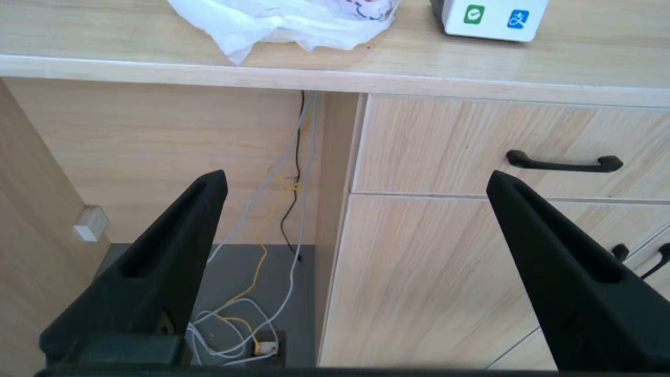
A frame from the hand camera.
**Question:** closer one? the drawer handle seen at x=562, y=162 / point x=404, y=45
Answer in a sentence.
**Answer:** Of the drawer handle seen at x=562, y=162 and point x=404, y=45, nearest the camera position is point x=404, y=45.

**Question:** does point x=385, y=250 exceed 30 inches in distance from the camera
**Answer:** No.

**Question:** Tell me the distance from the camera to point x=604, y=47. Answer in a sentence.
**Answer:** The picture puts point x=604, y=47 at a depth of 14.1 inches.

**Question:** What depth would a depth sensor at the camera report for point x=350, y=51? Answer in a sentence.
**Answer:** Along the camera's viewing axis, point x=350, y=51 is 11.7 inches out.

**Question:** how far away is point x=38, y=230 from the camera in this shot
Answer in a sentence.
**Answer:** From where the picture was taken, point x=38, y=230 is about 36.4 inches away.

